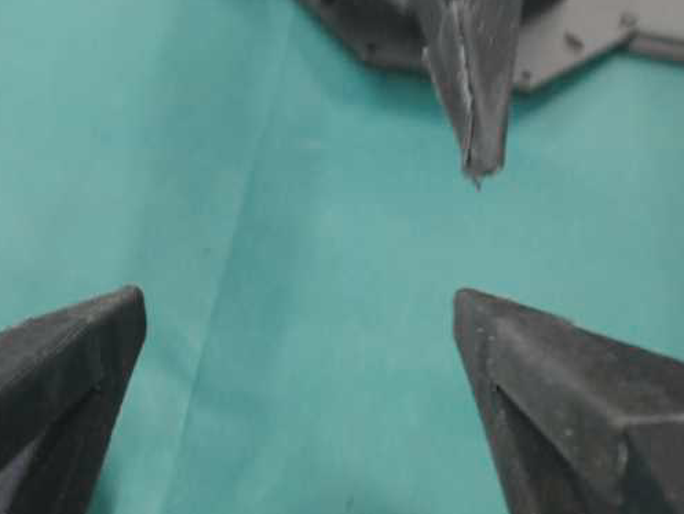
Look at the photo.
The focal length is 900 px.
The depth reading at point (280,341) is 36.0 centimetres.
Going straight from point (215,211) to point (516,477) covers 27.8 centimetres.
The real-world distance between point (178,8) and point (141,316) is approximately 32.6 centimetres.
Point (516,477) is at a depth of 12.5 centimetres.
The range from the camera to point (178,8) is 44.4 centimetres.
